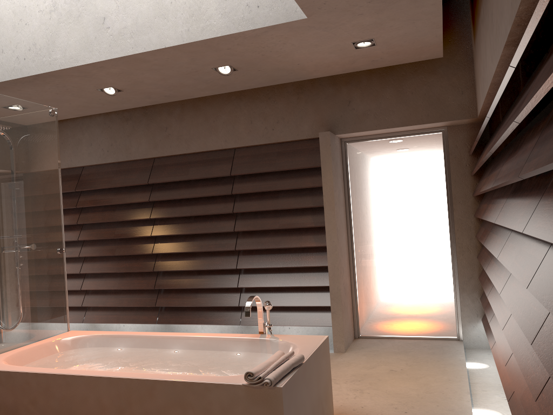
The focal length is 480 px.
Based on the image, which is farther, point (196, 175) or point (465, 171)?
point (196, 175)

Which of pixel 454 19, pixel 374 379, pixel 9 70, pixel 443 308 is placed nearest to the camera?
pixel 374 379

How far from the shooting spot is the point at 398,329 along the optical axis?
183 inches

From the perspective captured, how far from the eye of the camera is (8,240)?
319 cm

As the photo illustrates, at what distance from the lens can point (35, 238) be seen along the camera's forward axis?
3399 millimetres

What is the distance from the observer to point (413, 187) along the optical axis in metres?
4.61

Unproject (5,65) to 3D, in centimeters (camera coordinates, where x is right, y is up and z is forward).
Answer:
(-219, 115, 387)

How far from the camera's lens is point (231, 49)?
350 centimetres

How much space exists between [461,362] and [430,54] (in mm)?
2502

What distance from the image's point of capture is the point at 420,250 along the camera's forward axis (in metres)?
4.59

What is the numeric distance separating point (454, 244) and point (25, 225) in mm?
3591

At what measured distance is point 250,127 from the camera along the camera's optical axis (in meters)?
4.86

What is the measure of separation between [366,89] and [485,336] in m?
2.51

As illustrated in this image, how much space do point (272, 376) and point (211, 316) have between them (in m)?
2.92

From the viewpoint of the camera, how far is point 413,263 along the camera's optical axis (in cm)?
461

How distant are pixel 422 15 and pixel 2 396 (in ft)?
11.2

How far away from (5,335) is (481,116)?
13.2 ft

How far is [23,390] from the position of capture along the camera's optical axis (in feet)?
8.62

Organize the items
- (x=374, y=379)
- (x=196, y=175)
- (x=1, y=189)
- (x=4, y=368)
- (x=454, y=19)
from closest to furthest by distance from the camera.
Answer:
(x=4, y=368) → (x=1, y=189) → (x=374, y=379) → (x=454, y=19) → (x=196, y=175)

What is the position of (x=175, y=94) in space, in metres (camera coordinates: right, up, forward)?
(-0.97, 1.09, 4.63)

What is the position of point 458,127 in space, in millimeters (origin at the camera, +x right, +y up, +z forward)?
(1687, 739, 4446)

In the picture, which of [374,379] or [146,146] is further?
[146,146]

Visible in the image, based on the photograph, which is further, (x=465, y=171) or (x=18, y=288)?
(x=465, y=171)
